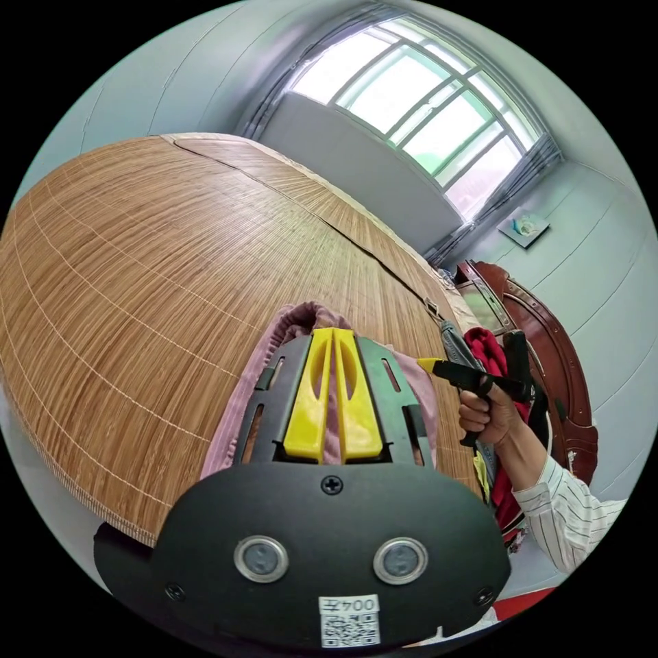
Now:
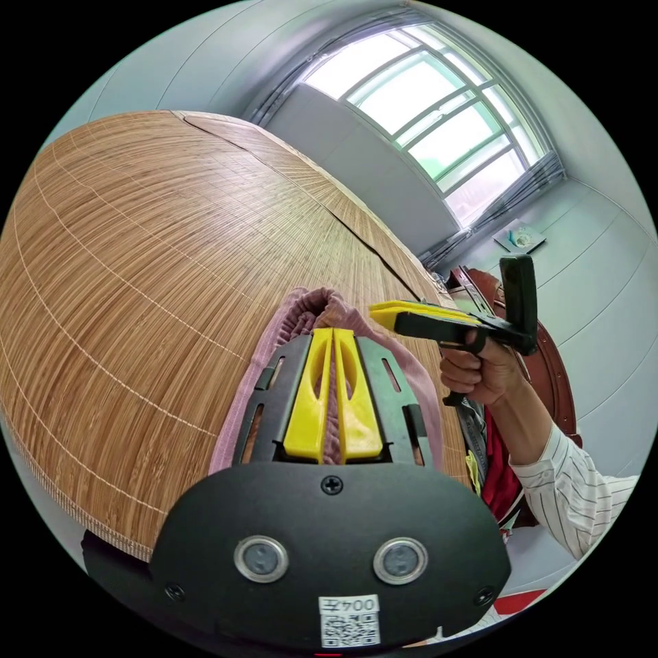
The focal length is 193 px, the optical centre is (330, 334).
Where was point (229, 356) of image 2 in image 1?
[220, 373]
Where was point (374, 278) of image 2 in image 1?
[371, 284]
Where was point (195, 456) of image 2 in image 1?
[191, 458]
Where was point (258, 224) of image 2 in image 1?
[247, 245]
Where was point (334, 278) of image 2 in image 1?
[326, 289]
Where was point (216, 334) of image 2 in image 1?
[208, 354]
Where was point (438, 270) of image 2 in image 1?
[444, 266]
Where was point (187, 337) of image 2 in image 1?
[184, 359]
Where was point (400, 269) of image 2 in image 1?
[401, 270]
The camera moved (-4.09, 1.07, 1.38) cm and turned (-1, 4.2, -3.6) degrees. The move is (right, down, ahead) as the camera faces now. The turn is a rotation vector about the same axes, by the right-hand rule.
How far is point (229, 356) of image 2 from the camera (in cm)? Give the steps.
Match in image 1: (220, 373)
Lens distortion: too large to triangulate
Depth ≈ 16.6 cm
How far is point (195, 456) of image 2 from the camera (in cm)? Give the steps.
Match in image 1: (191, 458)
Lens distortion: too large to triangulate
Depth ≈ 10.5 cm
